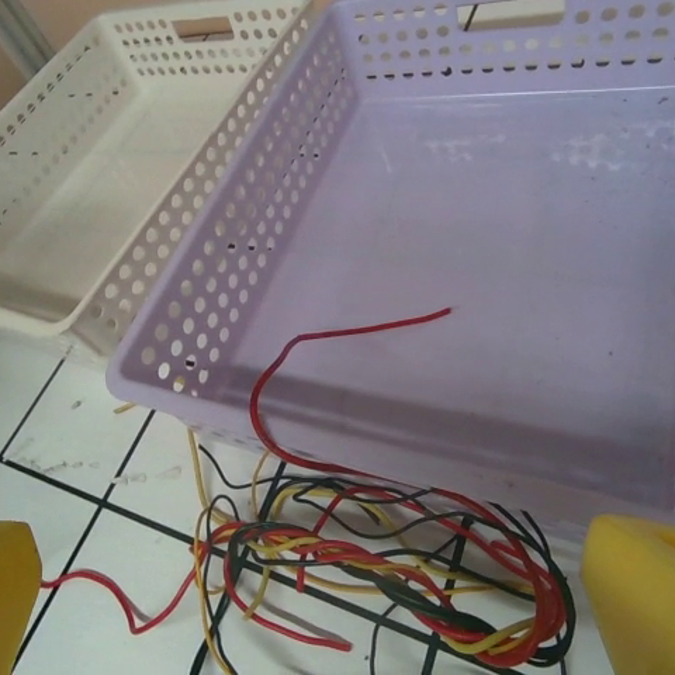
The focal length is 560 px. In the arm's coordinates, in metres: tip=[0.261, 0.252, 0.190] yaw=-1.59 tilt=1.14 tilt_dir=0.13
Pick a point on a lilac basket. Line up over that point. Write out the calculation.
Lilac basket: pixel (539, 179)
Spot straight below the gripper: below the image
Gap right in the image ≈ 0.106 m
Gap up in the image ≈ 0.266 m
Image right, in the arm's axes = (cos(yaw), sin(yaw)) = (cos(-1.59), sin(-1.59)) = (-0.019, -1.000)
Image up, in the arm's axes = (-sin(yaw), cos(yaw)) = (1.000, -0.019)
Move = gap right × image right + gap up × image up = 0.106 × (-0.019, -1.000) + 0.266 × (1.000, -0.019) = (0.264, -0.111) m
New position = tip + move = (0.261, 0.252) + (0.264, -0.111) = (0.525, 0.141) m
Distance to move = √(0.264² + (-0.111)²) = 0.286 m
Lined up before the move (within 0.02 m)? 0.286 ≥ 0.02, so no
